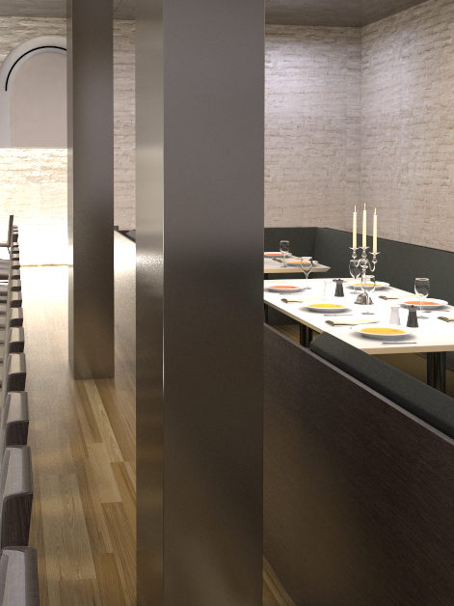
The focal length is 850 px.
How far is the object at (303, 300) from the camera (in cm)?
564.4
